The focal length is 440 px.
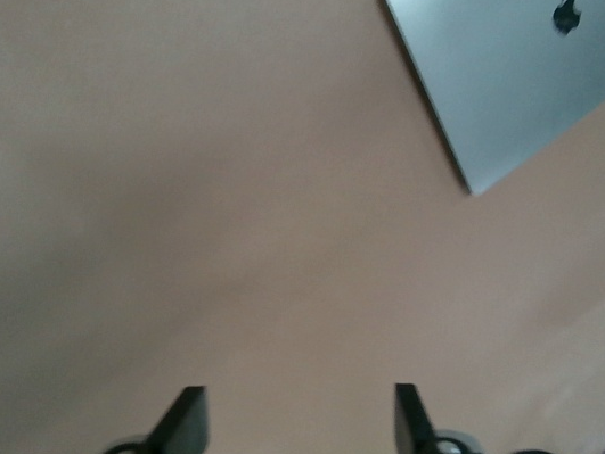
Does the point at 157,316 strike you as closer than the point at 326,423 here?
Yes

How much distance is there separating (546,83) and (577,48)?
0.045 metres

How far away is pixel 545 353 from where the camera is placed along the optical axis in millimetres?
550

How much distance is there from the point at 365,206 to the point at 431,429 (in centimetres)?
29.2

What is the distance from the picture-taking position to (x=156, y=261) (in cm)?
36.1

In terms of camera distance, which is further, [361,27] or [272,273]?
[272,273]

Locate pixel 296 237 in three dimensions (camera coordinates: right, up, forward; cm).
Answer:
(-0.5, -0.9, 39.1)

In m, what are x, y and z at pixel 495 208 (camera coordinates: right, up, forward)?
(0.201, 0.019, 0.448)

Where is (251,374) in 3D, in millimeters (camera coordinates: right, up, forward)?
(-49, -142, 422)

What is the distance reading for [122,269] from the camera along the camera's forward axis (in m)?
0.355

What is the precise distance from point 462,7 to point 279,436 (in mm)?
443

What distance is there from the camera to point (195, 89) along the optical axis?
32.9 cm

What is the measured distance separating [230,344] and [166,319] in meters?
0.063

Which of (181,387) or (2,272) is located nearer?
(2,272)

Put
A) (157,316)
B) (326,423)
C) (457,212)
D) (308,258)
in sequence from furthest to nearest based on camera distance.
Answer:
1. (326,423)
2. (457,212)
3. (308,258)
4. (157,316)

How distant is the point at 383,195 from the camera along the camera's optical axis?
404 millimetres

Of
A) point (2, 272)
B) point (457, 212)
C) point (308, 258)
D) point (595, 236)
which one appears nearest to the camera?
point (2, 272)

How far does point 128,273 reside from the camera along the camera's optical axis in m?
0.357

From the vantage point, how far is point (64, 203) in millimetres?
327

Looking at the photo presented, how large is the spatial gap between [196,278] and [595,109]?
43.7 centimetres

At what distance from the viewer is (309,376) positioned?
0.444 metres

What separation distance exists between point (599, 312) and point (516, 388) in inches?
5.95

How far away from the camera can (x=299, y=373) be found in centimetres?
43.9
